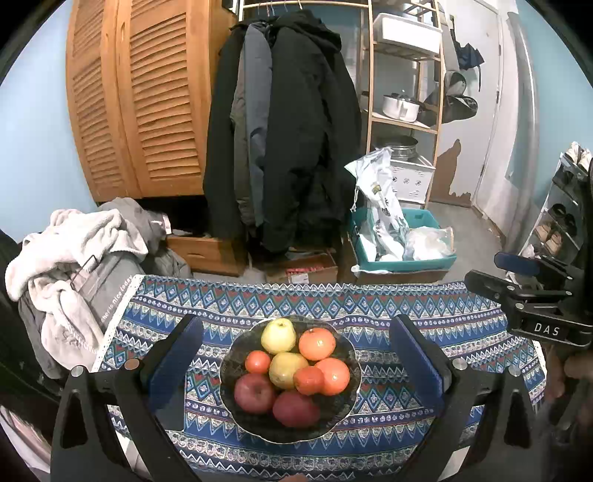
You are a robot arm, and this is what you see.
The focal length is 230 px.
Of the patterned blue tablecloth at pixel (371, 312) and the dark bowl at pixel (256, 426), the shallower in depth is the dark bowl.
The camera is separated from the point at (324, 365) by 33.6 centimeters.
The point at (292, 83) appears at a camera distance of 45.9 centimeters.
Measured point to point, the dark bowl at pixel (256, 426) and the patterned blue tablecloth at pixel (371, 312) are 32.3 centimeters apart.
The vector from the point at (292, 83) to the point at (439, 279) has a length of 76.4 centimeters.
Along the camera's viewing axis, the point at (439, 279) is 68.0 centimeters out.
